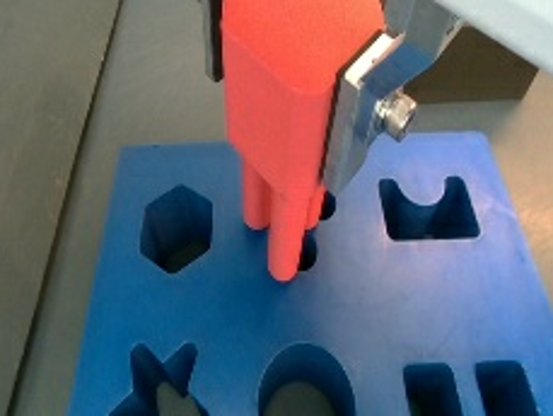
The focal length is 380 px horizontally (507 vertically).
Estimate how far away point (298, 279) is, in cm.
19.5
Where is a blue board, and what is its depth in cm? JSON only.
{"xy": [423, 315], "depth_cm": 18.4}
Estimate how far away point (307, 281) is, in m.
0.195
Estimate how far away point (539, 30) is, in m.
0.062
